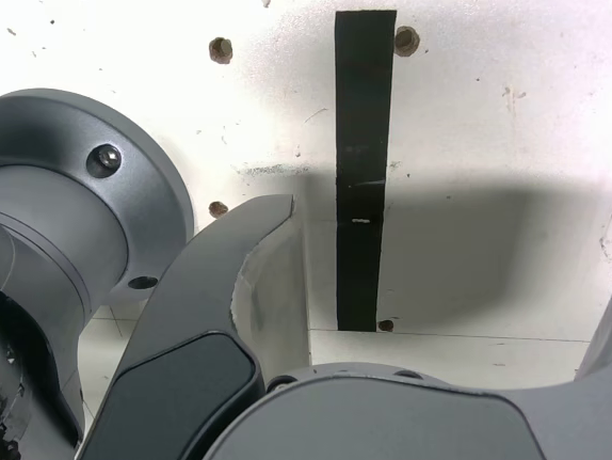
The spot at pixel (52,410) lies at roughly 12.9 centimetres from the camera.
In this image, the depth of the black strip at (361,174) is roughly 17.0 centimetres.
From where the picture was taken, the spot at pixel (513,102) is about 15.0 centimetres away.
Relative to the camera, the spot at pixel (470,359) is deeper than the spot at pixel (307,28) by 8.3 centimetres.
Measured from the camera, the spot at pixel (266,83) is 15.3 centimetres away.
The spot at pixel (192,51) appears at a camera distance of 14.8 centimetres.
The spot at pixel (19,321) lies at roughly 11.7 centimetres from the camera.
